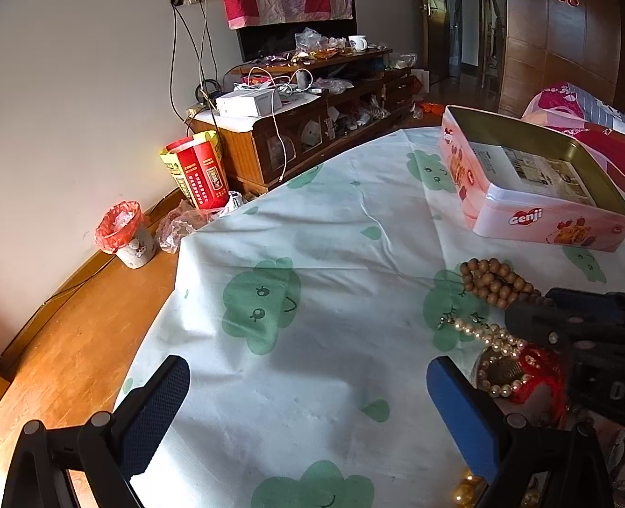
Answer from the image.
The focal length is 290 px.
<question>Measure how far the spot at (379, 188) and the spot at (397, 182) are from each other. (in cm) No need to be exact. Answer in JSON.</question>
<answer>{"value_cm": 2}</answer>
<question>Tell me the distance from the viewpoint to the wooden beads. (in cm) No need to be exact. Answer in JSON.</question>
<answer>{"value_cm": 14}</answer>
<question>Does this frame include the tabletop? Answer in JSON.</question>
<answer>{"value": true}</answer>
